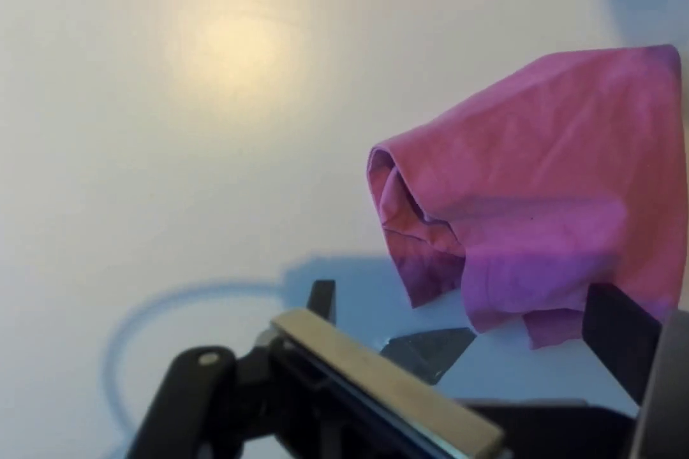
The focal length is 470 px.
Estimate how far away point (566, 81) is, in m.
0.27
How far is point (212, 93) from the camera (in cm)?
27.6
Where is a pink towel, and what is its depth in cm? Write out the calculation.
Position in the image: (529, 190)
Edge pixels: (378, 210), (686, 191)
Size in pixels = sqrt((686 - 378)^2 + (210 - 191)^2) = 309 px
Real size: about 18.1 cm
Depth = focal length * real size / size in pixels = 470 * 18.1 / 309 = 27.5 cm
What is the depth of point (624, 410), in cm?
34.3
